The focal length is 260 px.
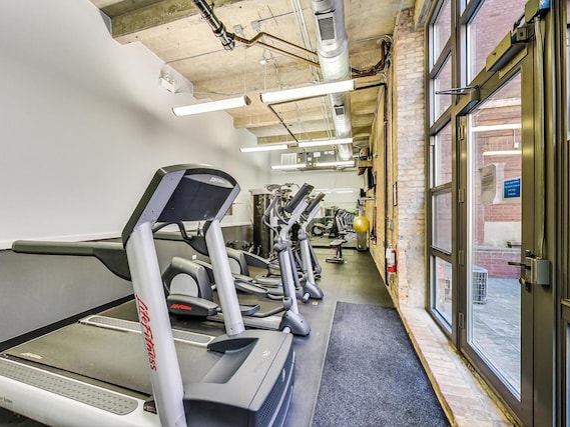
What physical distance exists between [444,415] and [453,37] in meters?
3.19

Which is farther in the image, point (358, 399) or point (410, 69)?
point (410, 69)

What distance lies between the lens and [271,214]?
3989 millimetres

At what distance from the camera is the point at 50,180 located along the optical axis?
9.70 feet

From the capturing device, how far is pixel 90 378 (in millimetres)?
1855

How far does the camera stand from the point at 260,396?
4.46 feet

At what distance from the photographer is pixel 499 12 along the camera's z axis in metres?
2.03

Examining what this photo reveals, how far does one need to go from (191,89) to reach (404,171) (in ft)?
15.9

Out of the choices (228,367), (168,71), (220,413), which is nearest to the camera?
(220,413)

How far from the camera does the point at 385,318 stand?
3405 mm

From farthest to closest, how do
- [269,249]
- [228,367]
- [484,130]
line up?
[269,249]
[484,130]
[228,367]

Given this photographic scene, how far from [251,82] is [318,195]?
2942mm

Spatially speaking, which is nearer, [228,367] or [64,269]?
[228,367]

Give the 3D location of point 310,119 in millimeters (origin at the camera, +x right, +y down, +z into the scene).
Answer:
(710, -2742, 7575)

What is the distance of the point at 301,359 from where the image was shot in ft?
8.12

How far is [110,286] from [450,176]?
4644mm

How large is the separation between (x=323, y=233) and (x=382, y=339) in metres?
10.1

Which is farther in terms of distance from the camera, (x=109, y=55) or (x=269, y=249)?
(x=269, y=249)

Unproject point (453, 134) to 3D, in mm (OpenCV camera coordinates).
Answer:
(1583, -748, 2532)

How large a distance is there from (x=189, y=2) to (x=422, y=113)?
3380mm

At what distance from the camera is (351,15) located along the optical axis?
3.71 meters

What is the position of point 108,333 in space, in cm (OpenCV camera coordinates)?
(-185, 126, 260)

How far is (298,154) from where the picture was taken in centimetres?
1043
